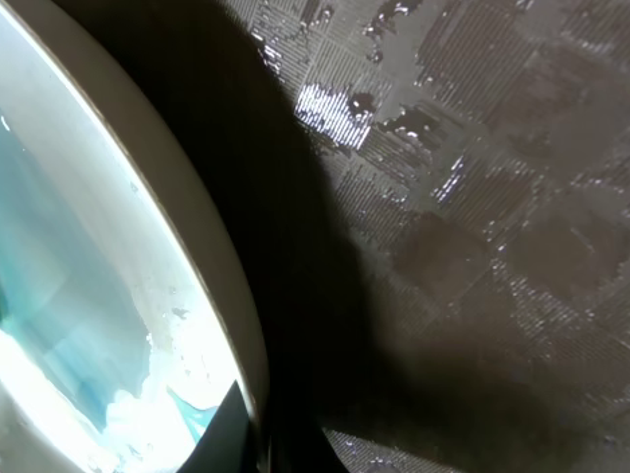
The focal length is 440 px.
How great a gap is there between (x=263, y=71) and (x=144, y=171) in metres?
0.025

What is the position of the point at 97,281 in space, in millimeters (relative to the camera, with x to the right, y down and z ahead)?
(-59, 12, 113)

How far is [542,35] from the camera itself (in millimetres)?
53

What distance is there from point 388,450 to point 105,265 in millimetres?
79

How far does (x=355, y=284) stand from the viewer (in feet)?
0.250

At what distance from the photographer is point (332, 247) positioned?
0.076 meters

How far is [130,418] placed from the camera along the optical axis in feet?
0.435

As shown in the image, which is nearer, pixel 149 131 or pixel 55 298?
pixel 149 131

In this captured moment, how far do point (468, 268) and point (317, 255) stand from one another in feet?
0.081

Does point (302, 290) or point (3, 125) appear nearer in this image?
point (302, 290)

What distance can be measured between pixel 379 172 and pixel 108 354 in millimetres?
102

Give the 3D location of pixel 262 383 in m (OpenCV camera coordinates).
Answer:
(-0.009, 0.026, 0.077)

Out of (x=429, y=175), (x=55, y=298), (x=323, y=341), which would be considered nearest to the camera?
(x=429, y=175)

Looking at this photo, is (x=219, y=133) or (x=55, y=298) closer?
(x=219, y=133)

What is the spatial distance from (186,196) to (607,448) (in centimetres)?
7.3

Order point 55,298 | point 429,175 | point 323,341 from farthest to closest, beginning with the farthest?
point 55,298
point 323,341
point 429,175

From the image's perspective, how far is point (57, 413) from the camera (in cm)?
15.6

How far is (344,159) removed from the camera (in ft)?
0.227

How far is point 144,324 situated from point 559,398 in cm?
9.0

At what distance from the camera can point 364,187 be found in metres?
0.069

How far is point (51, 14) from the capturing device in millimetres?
67

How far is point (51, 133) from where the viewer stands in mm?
95

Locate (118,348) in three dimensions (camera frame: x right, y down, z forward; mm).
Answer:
(-57, 32, 120)
